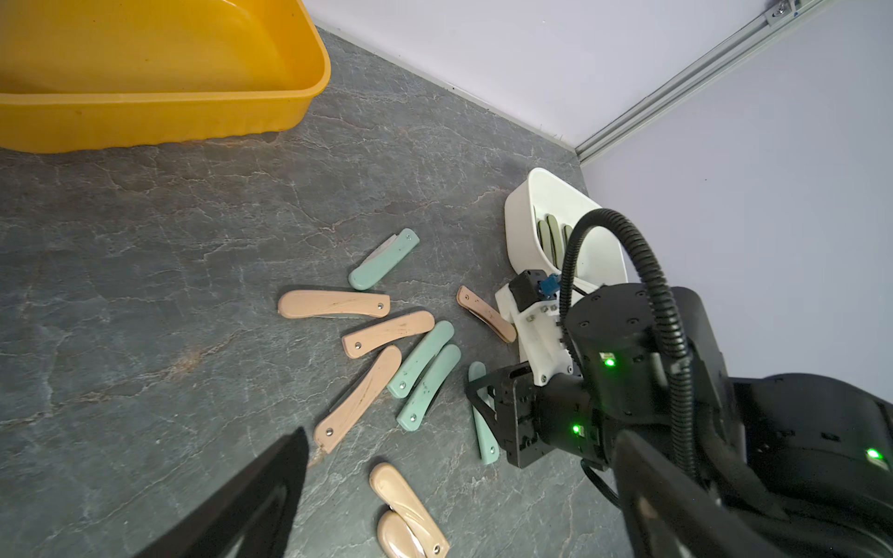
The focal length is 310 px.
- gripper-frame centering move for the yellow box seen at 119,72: left 25.9 cm; up 11.0 cm
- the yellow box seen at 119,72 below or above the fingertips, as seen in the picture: above
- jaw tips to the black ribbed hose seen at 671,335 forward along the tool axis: 5.0 cm
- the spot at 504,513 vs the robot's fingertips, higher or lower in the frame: lower
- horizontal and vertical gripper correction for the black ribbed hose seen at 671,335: right 9.8 cm; up 0.3 cm
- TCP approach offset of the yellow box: 22.4 cm
